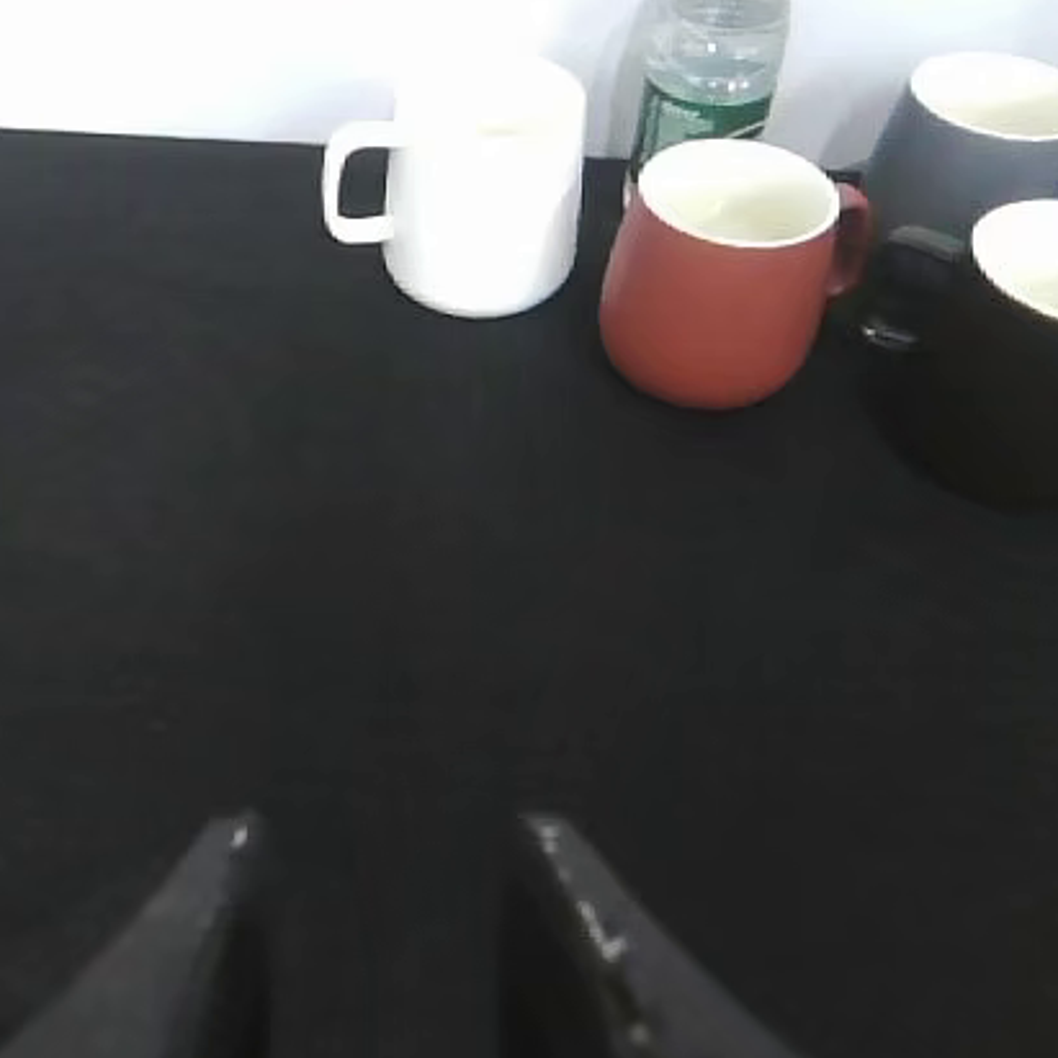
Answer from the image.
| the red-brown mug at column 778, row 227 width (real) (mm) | 83 |
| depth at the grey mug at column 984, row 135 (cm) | 52.2 |
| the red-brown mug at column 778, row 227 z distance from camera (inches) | 20.3 |
